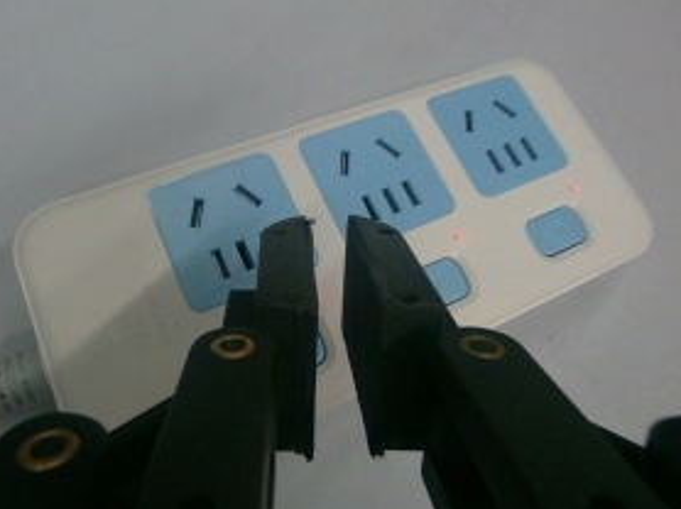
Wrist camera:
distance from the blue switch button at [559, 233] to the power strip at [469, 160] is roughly 1.3 in
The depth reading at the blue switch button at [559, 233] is 5.8 in.
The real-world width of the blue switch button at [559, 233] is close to 0.4 in.
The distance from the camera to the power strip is 5.9 in.
